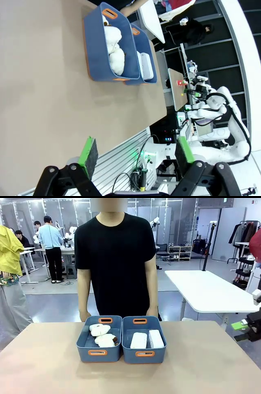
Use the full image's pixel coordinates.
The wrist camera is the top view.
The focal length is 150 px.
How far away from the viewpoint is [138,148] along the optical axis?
95.7cm

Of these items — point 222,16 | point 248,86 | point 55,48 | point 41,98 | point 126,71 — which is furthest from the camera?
point 222,16

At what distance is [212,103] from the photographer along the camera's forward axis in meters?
0.928

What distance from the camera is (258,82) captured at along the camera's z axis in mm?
3195

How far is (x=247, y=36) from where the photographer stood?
3264 mm

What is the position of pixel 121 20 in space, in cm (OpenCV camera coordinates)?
(-3.8, -33.7, 56.6)

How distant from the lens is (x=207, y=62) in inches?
171.23

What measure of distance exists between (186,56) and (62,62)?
16.412 ft

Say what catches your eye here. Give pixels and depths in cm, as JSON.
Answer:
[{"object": "clock", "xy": [145, 67], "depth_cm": 71.3}]

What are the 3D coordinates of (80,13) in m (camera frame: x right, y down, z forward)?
(-0.183, -0.317, 0.454)

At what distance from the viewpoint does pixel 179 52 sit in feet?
15.372

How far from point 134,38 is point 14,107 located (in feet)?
2.258

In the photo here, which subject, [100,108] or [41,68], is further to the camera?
[100,108]

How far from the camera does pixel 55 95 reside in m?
0.346

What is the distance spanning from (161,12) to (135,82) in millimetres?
2256

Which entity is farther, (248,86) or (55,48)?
(248,86)

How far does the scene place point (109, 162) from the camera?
27.05 inches

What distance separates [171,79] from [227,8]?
4.146 metres
